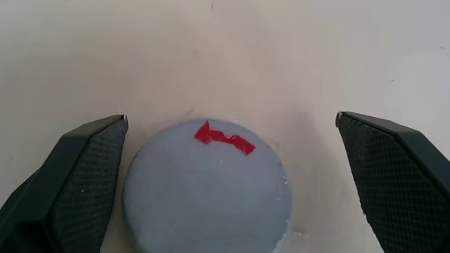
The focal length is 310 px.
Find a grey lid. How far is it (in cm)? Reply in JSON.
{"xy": [208, 205], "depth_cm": 8.2}
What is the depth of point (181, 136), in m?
0.094
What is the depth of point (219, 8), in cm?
15.8
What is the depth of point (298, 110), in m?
0.127
